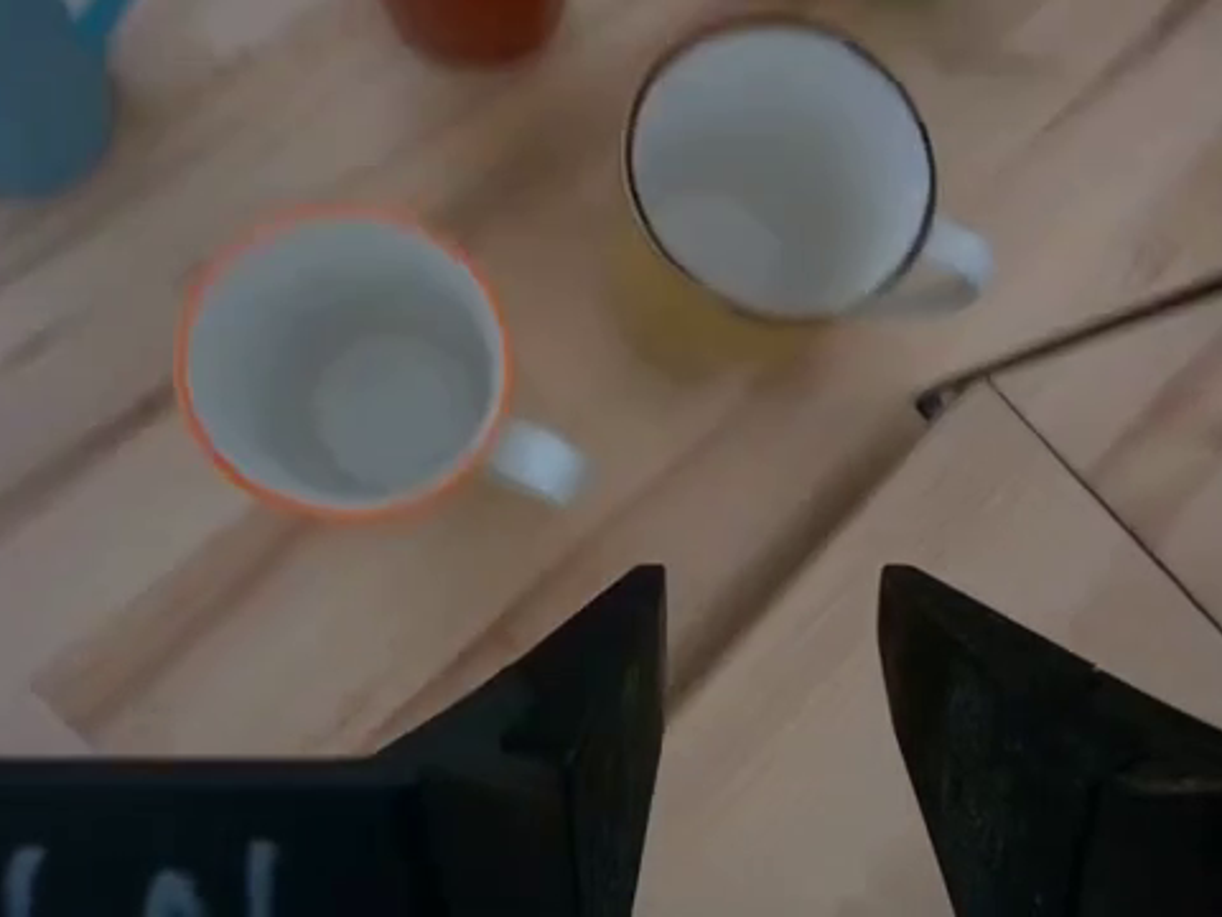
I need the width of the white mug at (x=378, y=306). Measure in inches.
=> The white mug at (x=378, y=306): about 3.3 inches.
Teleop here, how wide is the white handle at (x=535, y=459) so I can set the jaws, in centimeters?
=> Probably around 2.8 centimeters.
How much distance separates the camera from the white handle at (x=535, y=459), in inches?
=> It's roughly 9.4 inches from the lens.
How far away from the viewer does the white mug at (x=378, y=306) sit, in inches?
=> Estimated at 10.7 inches.
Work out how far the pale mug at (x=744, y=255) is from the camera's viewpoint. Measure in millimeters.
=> 359 millimeters, roughly.
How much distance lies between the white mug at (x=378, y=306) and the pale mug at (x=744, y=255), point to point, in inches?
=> I get 6.2 inches.
